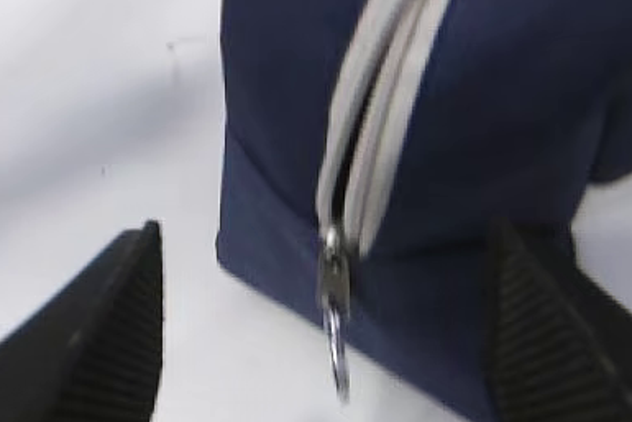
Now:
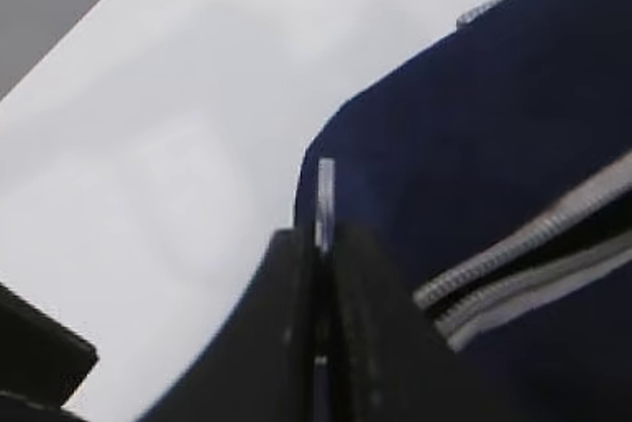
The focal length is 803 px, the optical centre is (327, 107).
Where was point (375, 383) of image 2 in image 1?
on the gripper
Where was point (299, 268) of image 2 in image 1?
on the gripper
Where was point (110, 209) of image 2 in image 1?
out of view
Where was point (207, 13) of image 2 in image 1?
out of view
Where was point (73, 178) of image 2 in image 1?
out of view
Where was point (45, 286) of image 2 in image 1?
out of view
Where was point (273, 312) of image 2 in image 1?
on the gripper
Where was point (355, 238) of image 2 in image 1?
on the gripper
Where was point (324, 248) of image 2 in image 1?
on the gripper
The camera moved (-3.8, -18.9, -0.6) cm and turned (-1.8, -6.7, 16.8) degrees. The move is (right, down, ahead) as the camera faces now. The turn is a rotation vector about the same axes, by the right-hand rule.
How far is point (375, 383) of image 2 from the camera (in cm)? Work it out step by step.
Match in image 1: it moves with the camera, so can't triangulate
Depth by eye ≈ 7.7 cm
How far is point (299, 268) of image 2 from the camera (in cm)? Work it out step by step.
Match in image 1: it moves with the camera, so can't triangulate
Depth by eye ≈ 10.1 cm
